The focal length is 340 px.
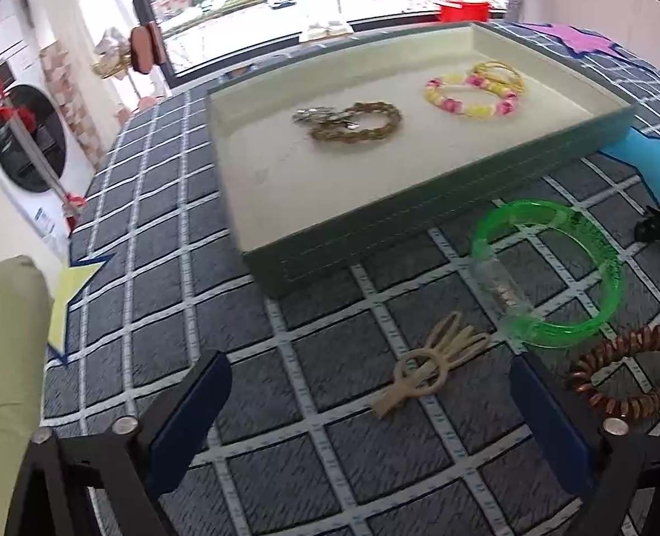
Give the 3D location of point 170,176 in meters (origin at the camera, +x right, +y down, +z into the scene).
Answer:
(-0.128, -0.070, 0.243)

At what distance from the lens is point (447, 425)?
0.110 m

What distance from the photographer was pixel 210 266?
17.7 centimetres

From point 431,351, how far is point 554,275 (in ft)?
0.230

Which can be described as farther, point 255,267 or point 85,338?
point 85,338

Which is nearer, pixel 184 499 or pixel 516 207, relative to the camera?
pixel 184 499

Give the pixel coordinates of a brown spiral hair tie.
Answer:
(626, 409)

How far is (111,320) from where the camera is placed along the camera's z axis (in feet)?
0.559

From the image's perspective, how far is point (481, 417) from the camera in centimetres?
10.8

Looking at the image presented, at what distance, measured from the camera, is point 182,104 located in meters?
0.332

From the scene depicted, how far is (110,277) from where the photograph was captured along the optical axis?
19.2cm

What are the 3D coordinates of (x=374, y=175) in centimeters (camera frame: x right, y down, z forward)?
(2.5, -5.3, 19.0)

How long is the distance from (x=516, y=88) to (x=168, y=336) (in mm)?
305

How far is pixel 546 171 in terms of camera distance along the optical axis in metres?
0.167

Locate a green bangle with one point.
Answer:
(610, 264)

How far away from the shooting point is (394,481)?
10.2cm

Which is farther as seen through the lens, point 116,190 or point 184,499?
point 116,190

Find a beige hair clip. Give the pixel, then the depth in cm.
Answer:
[433,364], 12.4 cm

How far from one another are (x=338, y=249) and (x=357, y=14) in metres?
2.056

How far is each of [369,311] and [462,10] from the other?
1.922m
